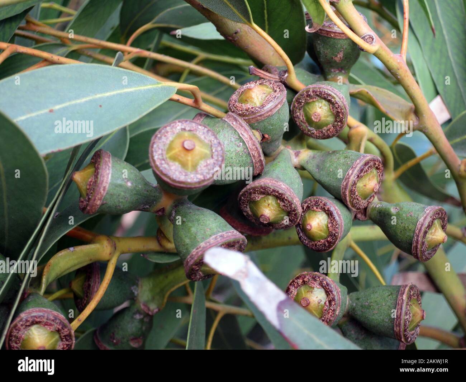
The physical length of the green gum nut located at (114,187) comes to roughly 2.1 cm.
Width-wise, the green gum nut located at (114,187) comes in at 1.3 cm.
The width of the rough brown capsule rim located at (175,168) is 1.7 cm.
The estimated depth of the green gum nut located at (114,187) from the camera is 17.9 cm.
